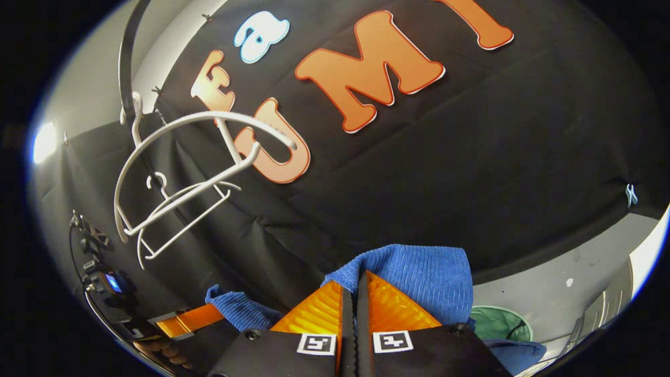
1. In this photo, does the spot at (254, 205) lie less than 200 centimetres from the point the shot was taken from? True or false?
true
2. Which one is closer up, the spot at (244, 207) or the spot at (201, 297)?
the spot at (201, 297)
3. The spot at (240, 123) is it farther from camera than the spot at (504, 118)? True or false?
true
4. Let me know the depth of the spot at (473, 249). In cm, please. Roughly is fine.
74 centimetres
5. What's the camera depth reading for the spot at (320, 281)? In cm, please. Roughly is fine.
106 centimetres
